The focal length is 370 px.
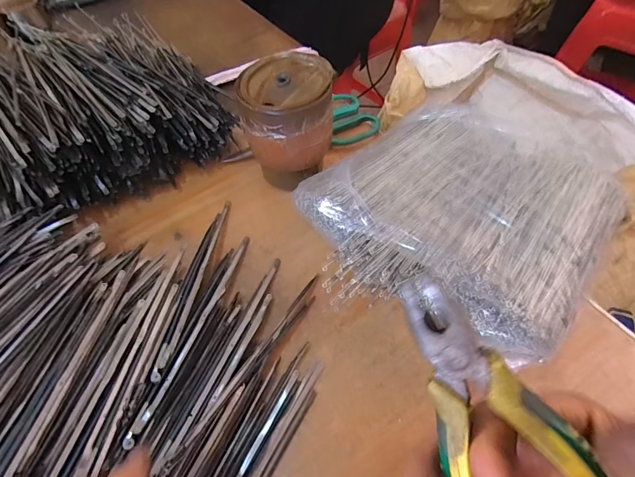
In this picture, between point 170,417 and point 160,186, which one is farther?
point 160,186

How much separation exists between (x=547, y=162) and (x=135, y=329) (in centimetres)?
36.3

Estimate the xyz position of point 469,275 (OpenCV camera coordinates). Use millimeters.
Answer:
(104, 25, 251)

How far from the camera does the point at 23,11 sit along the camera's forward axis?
0.552m

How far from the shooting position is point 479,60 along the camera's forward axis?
1.462 feet

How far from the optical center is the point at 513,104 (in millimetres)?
451

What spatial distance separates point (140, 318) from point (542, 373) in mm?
311

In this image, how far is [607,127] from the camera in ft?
1.263

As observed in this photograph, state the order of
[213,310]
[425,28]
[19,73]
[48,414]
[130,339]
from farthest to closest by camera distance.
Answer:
1. [425,28]
2. [19,73]
3. [213,310]
4. [130,339]
5. [48,414]

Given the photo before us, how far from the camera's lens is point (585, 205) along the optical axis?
0.939 ft

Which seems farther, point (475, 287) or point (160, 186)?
point (160, 186)

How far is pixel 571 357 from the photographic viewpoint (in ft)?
0.956

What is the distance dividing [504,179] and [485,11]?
1.269 meters

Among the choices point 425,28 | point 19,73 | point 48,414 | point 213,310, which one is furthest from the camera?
point 425,28

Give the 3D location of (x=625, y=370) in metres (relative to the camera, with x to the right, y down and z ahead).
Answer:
(0.237, 0.102, 0.284)

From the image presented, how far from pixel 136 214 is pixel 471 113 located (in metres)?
0.414

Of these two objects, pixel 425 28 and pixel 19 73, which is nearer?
pixel 19 73

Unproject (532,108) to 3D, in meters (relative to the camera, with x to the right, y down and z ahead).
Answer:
(0.256, -0.155, 0.440)

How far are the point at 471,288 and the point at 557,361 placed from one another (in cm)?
11.3

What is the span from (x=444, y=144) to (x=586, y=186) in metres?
0.116

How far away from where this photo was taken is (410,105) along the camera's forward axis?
1.407 feet

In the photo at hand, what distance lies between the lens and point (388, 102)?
1.433 feet

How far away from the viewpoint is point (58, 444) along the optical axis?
0.729 ft
